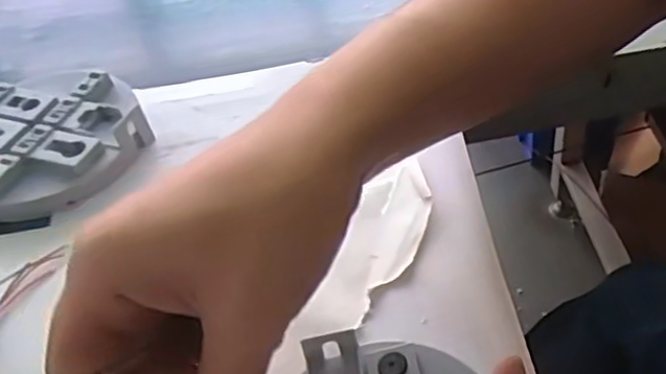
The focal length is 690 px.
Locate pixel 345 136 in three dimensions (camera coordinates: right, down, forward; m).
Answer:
(0.006, -0.018, 0.251)

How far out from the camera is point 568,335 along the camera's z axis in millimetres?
448

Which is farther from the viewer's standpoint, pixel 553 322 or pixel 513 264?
pixel 513 264

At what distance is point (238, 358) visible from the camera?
0.825 ft

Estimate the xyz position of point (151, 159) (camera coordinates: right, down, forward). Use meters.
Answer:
(-0.099, -0.017, 0.436)

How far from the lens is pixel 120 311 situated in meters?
0.249

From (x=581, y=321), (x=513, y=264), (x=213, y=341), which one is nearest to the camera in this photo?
(x=213, y=341)

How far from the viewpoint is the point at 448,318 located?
330 mm

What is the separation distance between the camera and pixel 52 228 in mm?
406

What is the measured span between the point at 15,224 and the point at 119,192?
0.163 feet

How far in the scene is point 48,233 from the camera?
15.91 inches

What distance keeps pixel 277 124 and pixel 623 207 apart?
92.8cm

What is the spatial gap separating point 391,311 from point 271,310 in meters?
0.101

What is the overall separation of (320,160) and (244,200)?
28 mm

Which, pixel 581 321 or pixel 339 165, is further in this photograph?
pixel 581 321

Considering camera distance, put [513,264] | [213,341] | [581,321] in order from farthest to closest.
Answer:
[513,264]
[581,321]
[213,341]

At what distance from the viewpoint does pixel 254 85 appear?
0.462 metres

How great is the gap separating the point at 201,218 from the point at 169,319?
39 mm

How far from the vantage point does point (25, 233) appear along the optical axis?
40.9cm

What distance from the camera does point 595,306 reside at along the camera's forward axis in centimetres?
45.6

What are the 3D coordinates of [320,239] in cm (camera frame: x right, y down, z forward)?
(-0.2, 1.8, 25.2)

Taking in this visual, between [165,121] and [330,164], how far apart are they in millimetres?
225

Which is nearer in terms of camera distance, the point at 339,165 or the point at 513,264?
the point at 339,165
